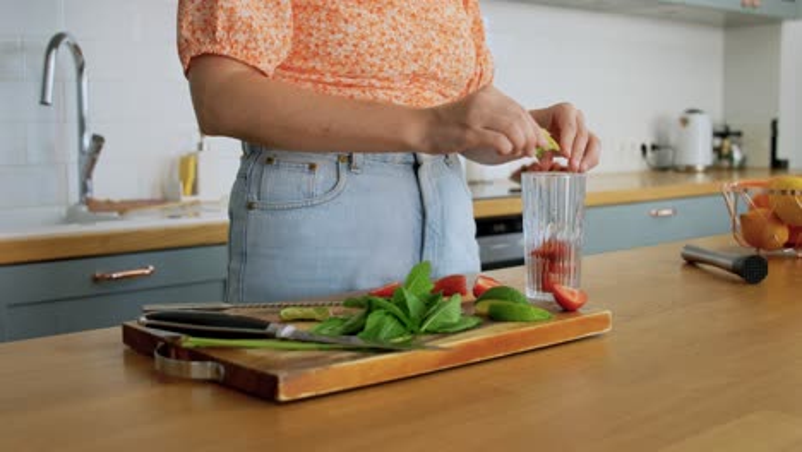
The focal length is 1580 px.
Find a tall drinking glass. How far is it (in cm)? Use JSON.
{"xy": [552, 230], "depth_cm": 168.9}
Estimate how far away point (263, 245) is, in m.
1.92
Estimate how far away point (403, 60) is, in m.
1.97
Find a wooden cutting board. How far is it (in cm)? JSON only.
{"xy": [365, 365], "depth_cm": 141.2}
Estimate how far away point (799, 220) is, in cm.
214.6
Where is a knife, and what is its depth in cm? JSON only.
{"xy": [256, 331], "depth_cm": 147.0}
